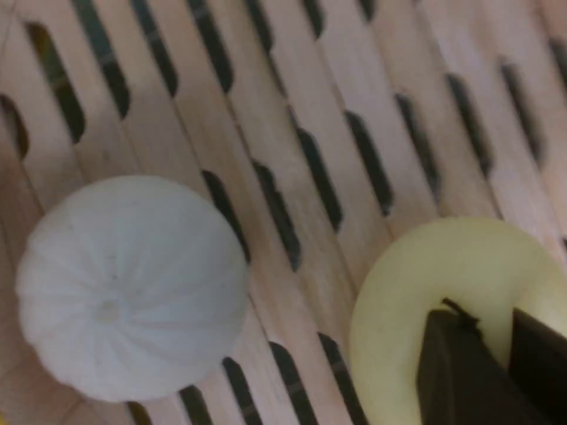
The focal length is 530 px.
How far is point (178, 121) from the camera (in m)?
0.143
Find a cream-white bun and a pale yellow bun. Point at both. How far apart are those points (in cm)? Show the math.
Cream-white bun: at (130, 289), depth: about 11.0 cm
Pale yellow bun: at (405, 289), depth: about 11.2 cm
Difference in the image plane: about 5.7 cm
Depth difference = 11.2 - 11.0 = 0.2 cm
Distance = sqrt(difference in the image plane^2 + depth difference^2) = sqrt(5.7^2 + 0.2^2) = 5.7 cm
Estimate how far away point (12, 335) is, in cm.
12.8
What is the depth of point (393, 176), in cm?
14.4
